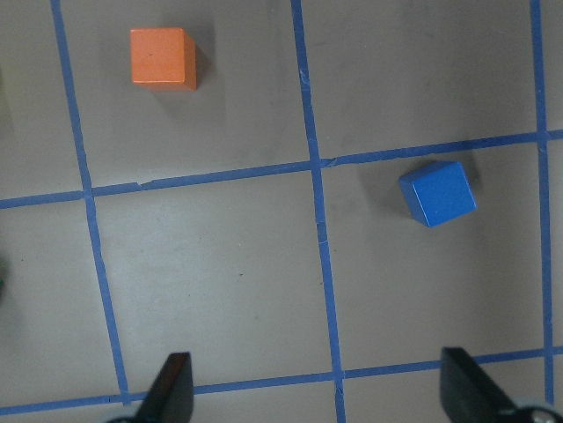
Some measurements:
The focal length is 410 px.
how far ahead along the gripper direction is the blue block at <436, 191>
Approx. 23.1 cm
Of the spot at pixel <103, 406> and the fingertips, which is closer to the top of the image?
The fingertips
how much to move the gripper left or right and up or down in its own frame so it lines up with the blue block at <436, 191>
13.1 cm right, 5.1 cm up
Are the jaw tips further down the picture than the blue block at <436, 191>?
Yes
